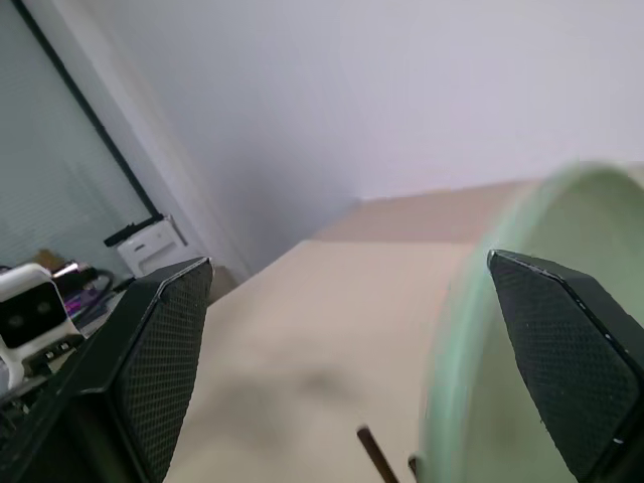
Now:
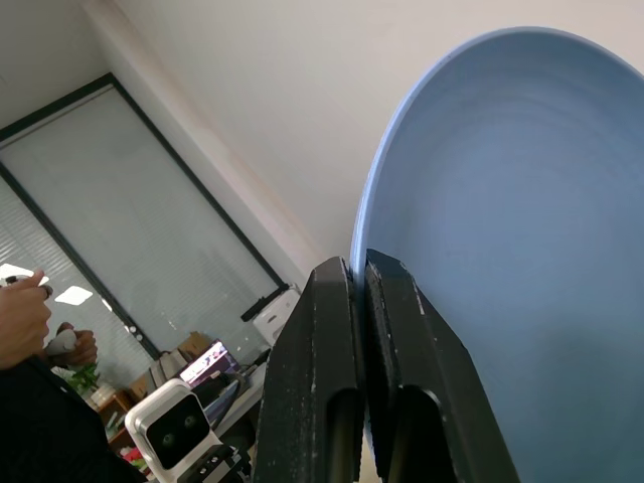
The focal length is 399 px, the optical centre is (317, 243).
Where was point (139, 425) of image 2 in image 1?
out of view
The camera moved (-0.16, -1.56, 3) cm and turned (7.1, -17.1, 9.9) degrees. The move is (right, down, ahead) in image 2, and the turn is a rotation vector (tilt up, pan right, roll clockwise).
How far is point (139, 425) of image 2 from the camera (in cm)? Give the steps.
Match in image 1: out of view, so can't triangulate
Estimated depth ~ 26.7 cm
